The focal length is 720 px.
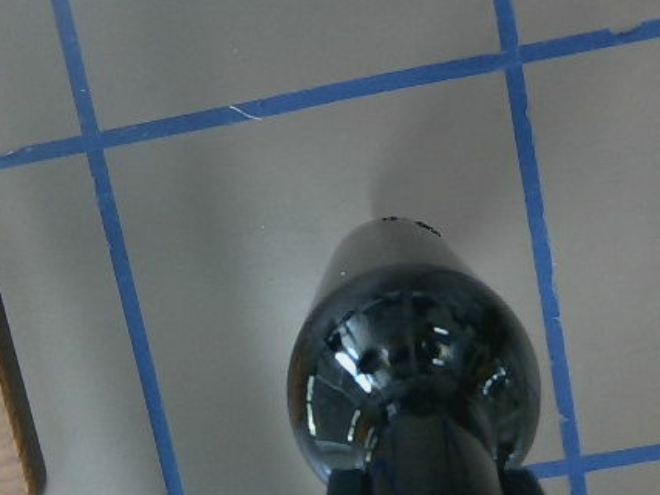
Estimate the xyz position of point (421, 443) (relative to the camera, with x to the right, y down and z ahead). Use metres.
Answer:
(0.019, 0.041, 0.150)

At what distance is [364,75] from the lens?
400mm

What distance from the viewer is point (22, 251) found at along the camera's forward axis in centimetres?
43.7

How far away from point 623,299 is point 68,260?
12.73 inches

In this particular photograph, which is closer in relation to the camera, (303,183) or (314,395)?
(314,395)

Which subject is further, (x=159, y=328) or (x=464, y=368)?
(x=159, y=328)

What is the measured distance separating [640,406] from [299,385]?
283mm

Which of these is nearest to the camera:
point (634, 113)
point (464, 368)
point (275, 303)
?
point (464, 368)

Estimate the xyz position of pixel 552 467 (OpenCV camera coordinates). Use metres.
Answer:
(0.132, 0.131, 0.419)

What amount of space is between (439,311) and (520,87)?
0.768ft

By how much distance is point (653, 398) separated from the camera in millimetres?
406

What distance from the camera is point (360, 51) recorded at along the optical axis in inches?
15.67

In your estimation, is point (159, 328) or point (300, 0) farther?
point (159, 328)

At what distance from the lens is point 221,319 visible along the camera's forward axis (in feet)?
1.410

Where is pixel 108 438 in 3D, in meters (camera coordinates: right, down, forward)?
(-0.134, 0.117, 0.449)

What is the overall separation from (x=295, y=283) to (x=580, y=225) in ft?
0.545

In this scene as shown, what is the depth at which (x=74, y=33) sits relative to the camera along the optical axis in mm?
415

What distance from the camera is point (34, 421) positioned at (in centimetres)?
45.2

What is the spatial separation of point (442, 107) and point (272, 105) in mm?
95

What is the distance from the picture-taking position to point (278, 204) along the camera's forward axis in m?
0.416

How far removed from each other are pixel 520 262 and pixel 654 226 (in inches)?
3.04

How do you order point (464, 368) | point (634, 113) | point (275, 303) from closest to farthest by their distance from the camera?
point (464, 368)
point (634, 113)
point (275, 303)

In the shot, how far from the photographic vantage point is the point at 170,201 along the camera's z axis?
0.423 m
